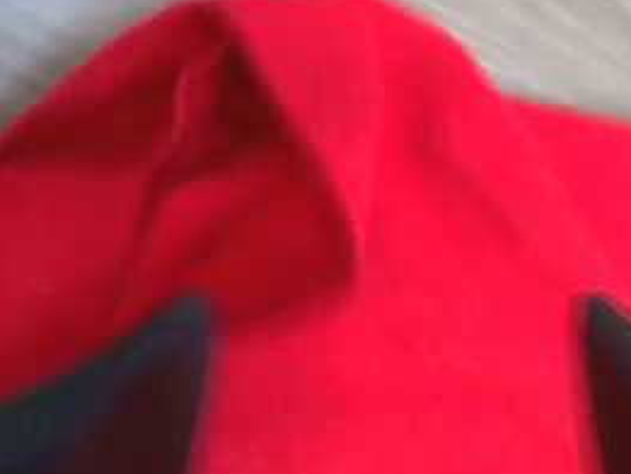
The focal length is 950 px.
is point column 247, row 233 closer than 30 cm to the camera
Options: Yes | No
Yes
I'd like the distance from the camera to point column 201, row 170.
Options: 15.2 cm | 22.7 cm
22.7 cm
Looking at this photo, what's the depth of point column 342, row 47?
Options: 11.2 cm | 23.2 cm | 100.6 cm | 48.3 cm
23.2 cm
Roughly how much farther back than point column 105, row 136 is point column 562, row 39?
Options: 9.7 cm | 4.9 cm
4.9 cm
